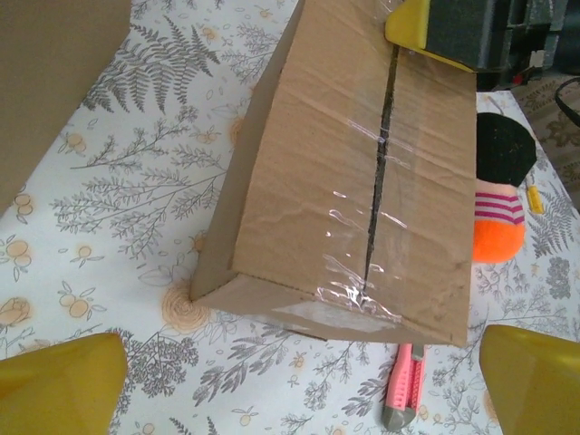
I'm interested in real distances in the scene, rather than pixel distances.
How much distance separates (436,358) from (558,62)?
296 mm

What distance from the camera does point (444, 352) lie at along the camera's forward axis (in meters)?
0.385

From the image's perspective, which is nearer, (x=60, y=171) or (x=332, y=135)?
(x=332, y=135)

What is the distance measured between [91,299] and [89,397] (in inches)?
8.44

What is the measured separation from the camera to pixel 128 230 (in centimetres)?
28.8

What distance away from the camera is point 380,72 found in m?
0.218

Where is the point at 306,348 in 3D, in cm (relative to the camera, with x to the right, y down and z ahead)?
(1.2, 11.9, 32.3)

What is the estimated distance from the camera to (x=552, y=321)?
1.543ft

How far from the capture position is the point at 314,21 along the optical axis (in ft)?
0.681

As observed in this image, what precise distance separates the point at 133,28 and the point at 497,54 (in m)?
0.317

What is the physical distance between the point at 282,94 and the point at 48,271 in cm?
21.7

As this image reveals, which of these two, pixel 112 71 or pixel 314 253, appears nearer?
pixel 314 253

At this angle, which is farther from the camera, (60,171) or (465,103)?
(60,171)

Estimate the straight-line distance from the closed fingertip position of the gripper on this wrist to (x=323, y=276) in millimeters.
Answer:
71

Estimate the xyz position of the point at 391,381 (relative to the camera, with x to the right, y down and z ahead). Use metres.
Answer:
(0.096, 0.159, 0.340)

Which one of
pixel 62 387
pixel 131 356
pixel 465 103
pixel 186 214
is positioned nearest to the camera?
pixel 62 387

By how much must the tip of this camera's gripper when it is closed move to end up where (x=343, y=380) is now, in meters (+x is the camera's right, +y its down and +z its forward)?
(0.045, 0.117, 0.235)

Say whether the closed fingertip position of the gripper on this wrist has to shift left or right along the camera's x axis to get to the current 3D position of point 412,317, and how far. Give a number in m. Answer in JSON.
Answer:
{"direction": "right", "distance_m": 0.058}

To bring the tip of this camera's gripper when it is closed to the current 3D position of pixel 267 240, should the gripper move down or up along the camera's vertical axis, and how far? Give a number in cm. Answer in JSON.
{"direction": "up", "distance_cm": 2.4}

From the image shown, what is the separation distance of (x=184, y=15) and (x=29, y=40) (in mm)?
216

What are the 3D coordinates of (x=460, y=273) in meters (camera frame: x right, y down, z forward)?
(0.093, 0.031, 0.196)

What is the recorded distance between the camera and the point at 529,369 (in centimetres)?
7.4

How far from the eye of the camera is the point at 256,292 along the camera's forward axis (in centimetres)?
18.1

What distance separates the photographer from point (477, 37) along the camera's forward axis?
19.6 centimetres

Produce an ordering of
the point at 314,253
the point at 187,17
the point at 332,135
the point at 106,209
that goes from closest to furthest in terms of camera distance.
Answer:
the point at 314,253 → the point at 332,135 → the point at 106,209 → the point at 187,17

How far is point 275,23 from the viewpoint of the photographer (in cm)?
41.2

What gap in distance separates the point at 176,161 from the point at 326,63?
0.176 meters
